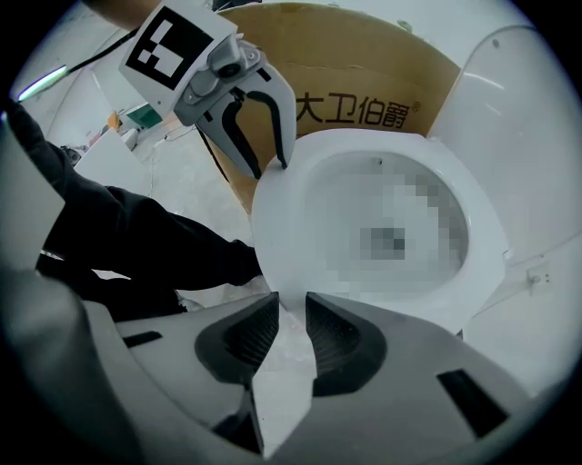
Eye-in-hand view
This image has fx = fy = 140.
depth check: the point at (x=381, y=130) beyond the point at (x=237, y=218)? nope
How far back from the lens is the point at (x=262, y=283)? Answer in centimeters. approx. 52.3 cm
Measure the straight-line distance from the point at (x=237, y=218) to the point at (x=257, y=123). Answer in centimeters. approx. 47.6 cm
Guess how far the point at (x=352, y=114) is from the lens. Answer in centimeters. approx. 27.8 cm
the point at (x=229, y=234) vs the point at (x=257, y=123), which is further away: the point at (x=229, y=234)
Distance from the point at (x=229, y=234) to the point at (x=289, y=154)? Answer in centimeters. approx. 58.1 cm
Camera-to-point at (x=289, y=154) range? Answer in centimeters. approx. 15.5 cm
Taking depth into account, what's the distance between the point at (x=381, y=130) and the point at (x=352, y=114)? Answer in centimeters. approx. 11.3 cm
